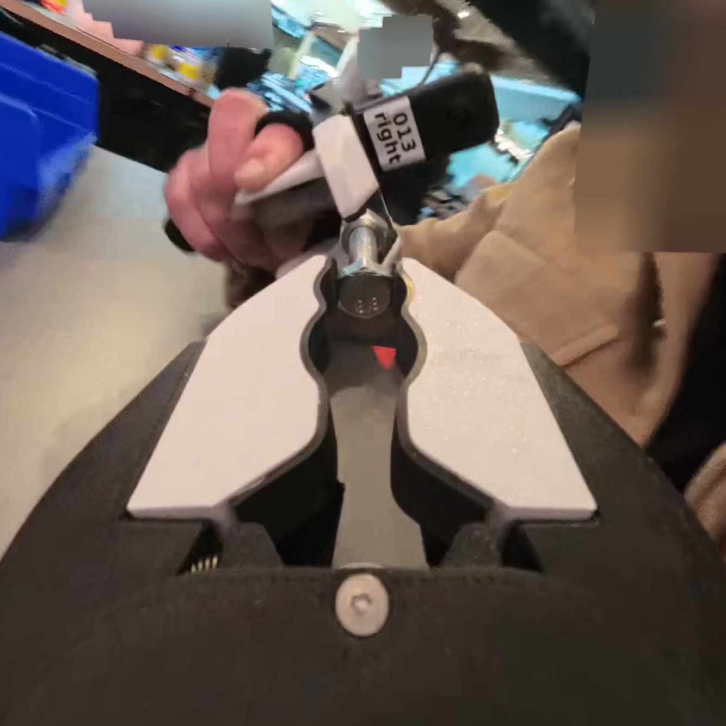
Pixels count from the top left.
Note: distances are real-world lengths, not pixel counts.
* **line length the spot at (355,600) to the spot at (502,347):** 56 millimetres
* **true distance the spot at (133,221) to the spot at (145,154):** 1892 millimetres
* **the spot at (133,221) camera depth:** 431 millimetres
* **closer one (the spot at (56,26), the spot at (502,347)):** The spot at (502,347)
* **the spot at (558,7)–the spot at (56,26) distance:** 4289 millimetres
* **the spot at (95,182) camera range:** 463 millimetres
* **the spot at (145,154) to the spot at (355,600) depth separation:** 1877 millimetres
